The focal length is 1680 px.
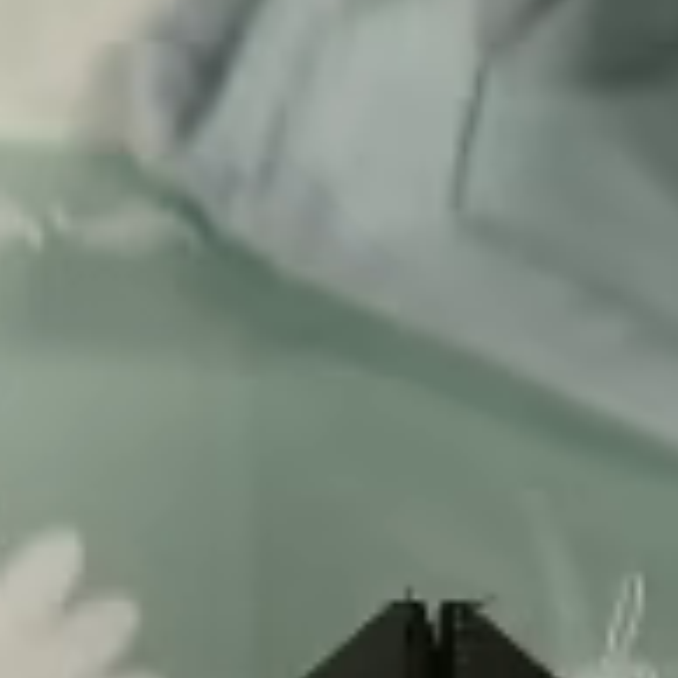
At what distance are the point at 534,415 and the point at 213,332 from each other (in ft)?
0.277

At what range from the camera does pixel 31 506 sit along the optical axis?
346 mm

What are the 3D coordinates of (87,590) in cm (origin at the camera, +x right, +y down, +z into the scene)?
(-5.2, 5.2, 34.9)

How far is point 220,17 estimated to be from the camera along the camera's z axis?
37.8 cm

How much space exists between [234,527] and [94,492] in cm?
3.2

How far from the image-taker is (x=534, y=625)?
39.7 cm

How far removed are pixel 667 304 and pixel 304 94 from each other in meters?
0.110

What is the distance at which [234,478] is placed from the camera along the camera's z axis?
367mm

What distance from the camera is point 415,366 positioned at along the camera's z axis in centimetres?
39.1

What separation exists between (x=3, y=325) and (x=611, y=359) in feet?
0.498

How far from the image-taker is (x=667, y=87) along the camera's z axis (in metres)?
0.431

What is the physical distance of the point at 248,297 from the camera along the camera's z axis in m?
0.373

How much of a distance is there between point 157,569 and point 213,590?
0.044ft

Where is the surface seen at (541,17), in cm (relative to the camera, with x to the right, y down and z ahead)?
(5.0, -7.9, 41.4)

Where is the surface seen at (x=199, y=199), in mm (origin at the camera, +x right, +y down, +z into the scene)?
(-30, -30, 371)

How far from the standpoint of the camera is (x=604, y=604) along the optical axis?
40.7 centimetres

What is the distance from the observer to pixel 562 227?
1.355 ft

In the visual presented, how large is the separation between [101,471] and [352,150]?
0.313 feet
